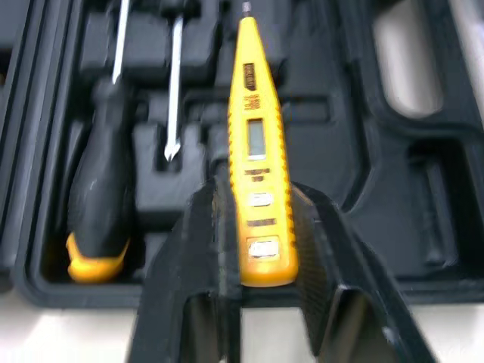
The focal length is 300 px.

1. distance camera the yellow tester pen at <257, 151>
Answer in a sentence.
From where the picture was taken, the yellow tester pen at <257, 151> is about 10.1 centimetres away.
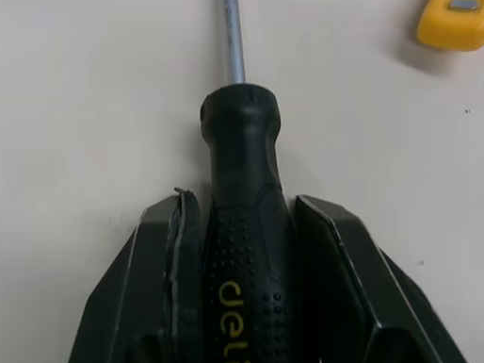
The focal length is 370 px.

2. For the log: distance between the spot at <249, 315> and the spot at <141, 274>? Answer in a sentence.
The straight-line distance between the spot at <249, 315> and the spot at <141, 274> is 2.4 centimetres.
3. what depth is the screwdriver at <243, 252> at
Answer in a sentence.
The distance from the camera to the screwdriver at <243, 252> is 7.8 centimetres.
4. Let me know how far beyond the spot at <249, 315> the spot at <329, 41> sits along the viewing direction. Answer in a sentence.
Measured from the camera, the spot at <329, 41> sits behind the spot at <249, 315> by 5.2 centimetres.
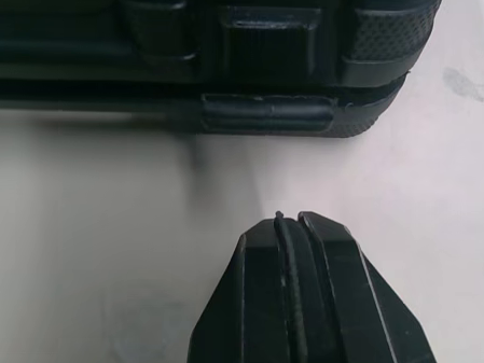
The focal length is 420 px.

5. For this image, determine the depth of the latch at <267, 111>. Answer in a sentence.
The camera is separated from the latch at <267, 111> by 10.1 centimetres.
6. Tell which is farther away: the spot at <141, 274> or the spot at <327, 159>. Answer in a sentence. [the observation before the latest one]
Between the spot at <141, 274> and the spot at <327, 159>, the one lying at greater depth is the spot at <327, 159>.
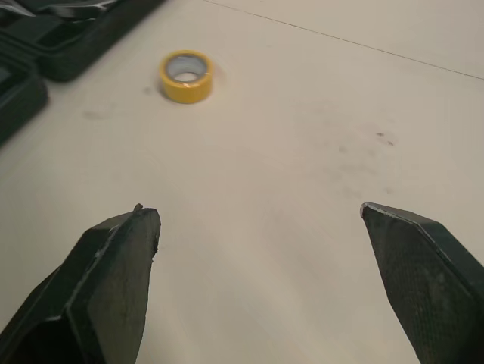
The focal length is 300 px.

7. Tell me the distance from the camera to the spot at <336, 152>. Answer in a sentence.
In this image, the depth of the spot at <336, 152> is roughly 24.3 centimetres.
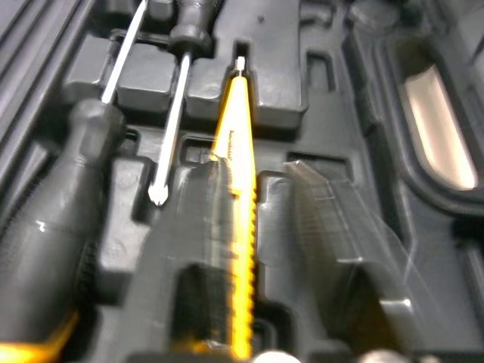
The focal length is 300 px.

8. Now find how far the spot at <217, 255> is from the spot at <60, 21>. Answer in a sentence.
Taking depth into account, the spot at <60, 21> and the spot at <217, 255> are 12.0 centimetres apart.
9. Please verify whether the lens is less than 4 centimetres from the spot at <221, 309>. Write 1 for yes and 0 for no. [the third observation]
0
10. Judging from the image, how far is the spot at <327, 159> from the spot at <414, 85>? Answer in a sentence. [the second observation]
The distance from the spot at <327, 159> to the spot at <414, 85> is 4.0 centimetres.
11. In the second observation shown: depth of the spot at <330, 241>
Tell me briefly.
The depth of the spot at <330, 241> is 6.9 centimetres.
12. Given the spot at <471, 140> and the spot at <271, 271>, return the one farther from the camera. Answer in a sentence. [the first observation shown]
Out of the spot at <471, 140> and the spot at <271, 271>, the one further from the camera is the spot at <471, 140>.
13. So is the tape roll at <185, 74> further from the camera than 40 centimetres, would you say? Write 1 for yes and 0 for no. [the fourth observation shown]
0
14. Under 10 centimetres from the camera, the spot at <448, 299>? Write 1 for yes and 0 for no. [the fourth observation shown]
1
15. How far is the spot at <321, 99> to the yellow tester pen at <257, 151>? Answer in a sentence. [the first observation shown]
The vector from the spot at <321, 99> to the yellow tester pen at <257, 151> has a length of 6.1 centimetres.
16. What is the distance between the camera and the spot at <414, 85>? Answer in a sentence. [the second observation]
The distance from the camera to the spot at <414, 85> comes out to 12.1 centimetres.
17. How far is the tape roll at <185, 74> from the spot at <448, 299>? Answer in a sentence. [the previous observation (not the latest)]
The vector from the tape roll at <185, 74> to the spot at <448, 299> has a length of 25.2 centimetres.
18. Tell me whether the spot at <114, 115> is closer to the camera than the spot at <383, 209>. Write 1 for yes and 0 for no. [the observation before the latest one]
0
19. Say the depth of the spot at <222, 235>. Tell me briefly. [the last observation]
The spot at <222, 235> sits 6.8 centimetres from the camera.
